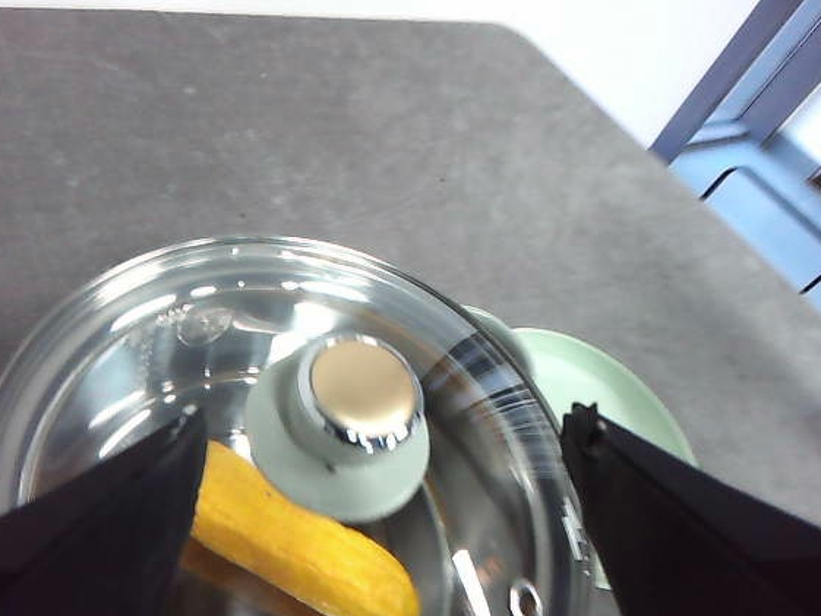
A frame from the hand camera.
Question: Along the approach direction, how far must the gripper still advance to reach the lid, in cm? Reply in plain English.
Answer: About 17.9cm along the axis.

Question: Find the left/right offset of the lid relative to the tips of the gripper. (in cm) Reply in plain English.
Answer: Looks like 9.2cm to the left.

